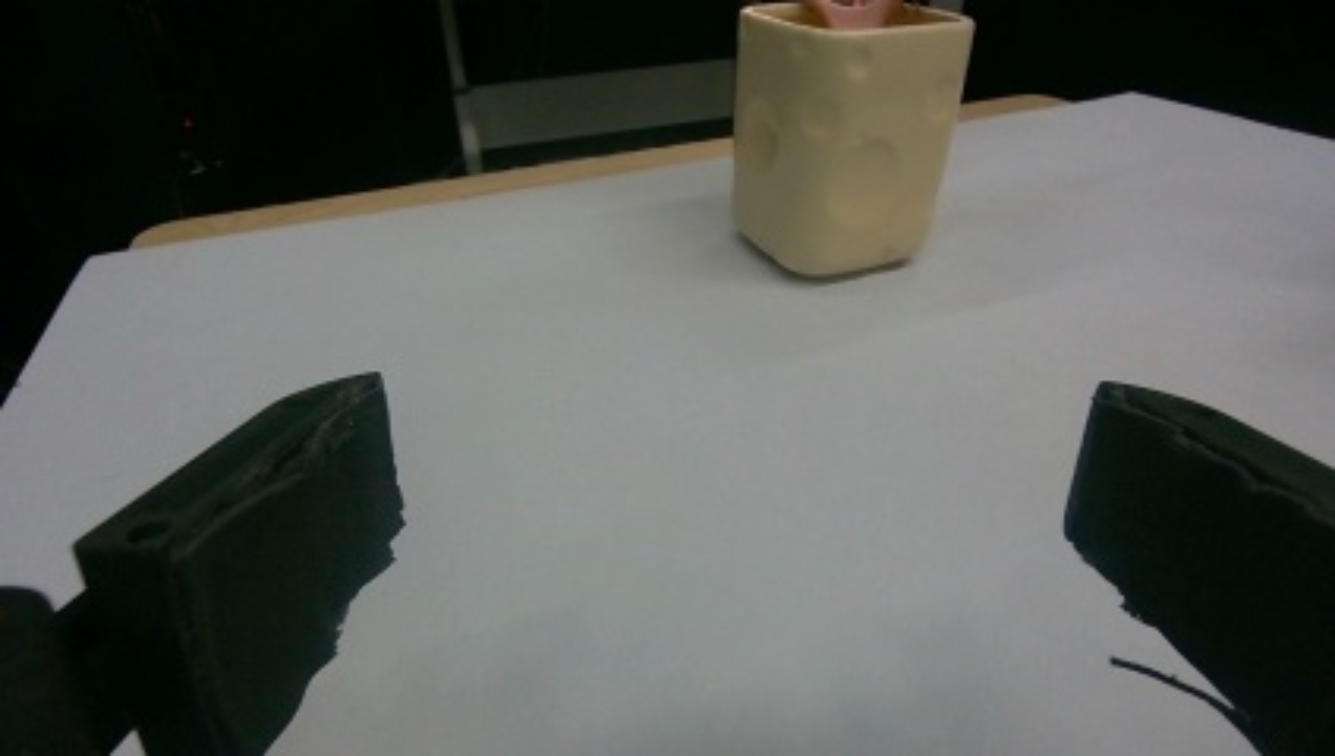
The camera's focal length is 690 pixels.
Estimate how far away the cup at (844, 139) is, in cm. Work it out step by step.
Actual size: about 9.7 cm
Endpoints: (736, 134), (950, 144)
Size in the image = sqrt((950 - 736)^2 + (144 - 134)^2) = 214 px
Depth = focal length * actual size / size in the image = 690 * 9.7 / 214 = 31.3 cm
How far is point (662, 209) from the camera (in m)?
0.407
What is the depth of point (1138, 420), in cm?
7.7
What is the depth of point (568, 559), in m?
0.198
